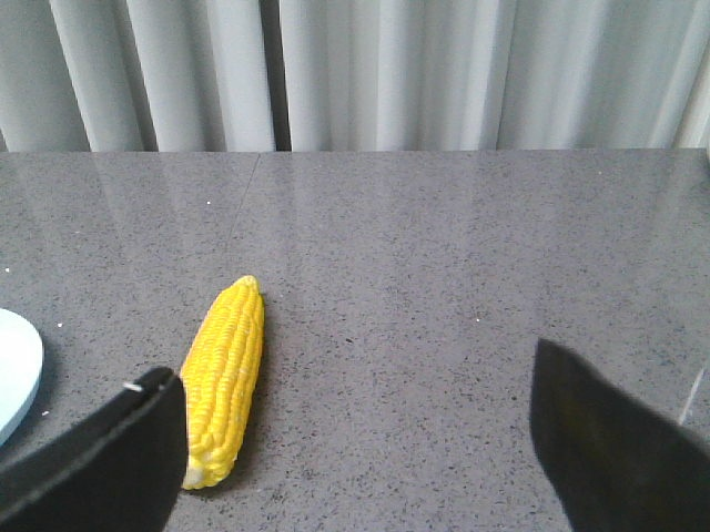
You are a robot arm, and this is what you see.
Find: distance between gripper tips and the plate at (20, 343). Give it in cm. Round it. Answer in a sentence. Answer: From the fingertips, the distance to the plate comes to 38cm.
You're trying to reach the corn. Move left or right? Answer in a sentence. Answer: Measured against the claw, the corn lies left.
With 12cm more along my pointing direction, would I still be short of the corn? Answer: Yes.
